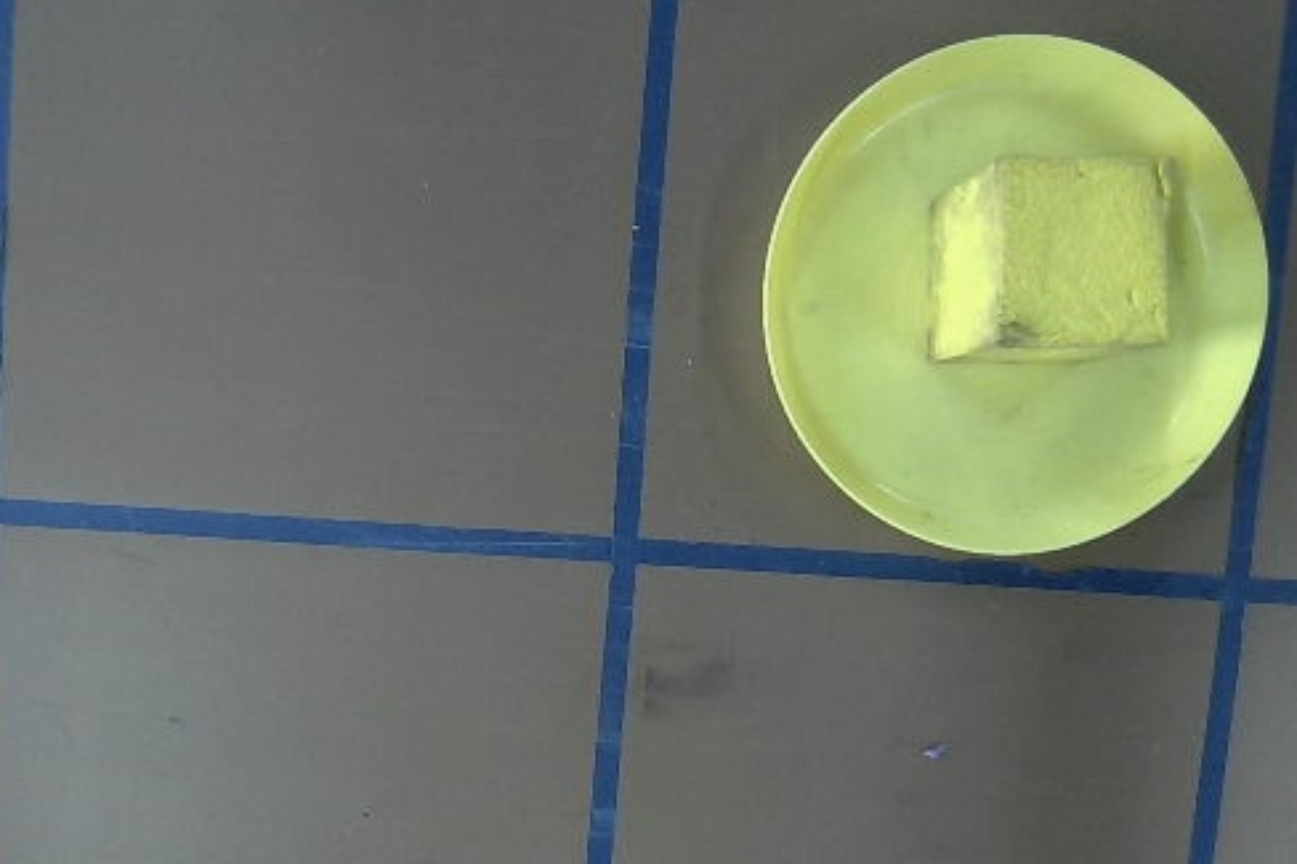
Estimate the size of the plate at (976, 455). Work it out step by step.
Real size ~ 18.3 cm
Edges: (831, 477), (1197, 111)
Size in the image = sqrt((1197 - 831)**2 + (477 - 111)**2) = 518 px
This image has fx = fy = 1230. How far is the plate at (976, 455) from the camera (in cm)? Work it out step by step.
Depth = focal length * real size / size in the image = 1230 * 18.3 / 518 = 43.5 cm
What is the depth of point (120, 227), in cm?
45.6
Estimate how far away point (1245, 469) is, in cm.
47.1
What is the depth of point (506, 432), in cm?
46.6
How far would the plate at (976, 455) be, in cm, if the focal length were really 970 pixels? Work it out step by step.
Depth = focal length * real size / size in the image = 970 * 18.3 / 518 = 34.3 cm
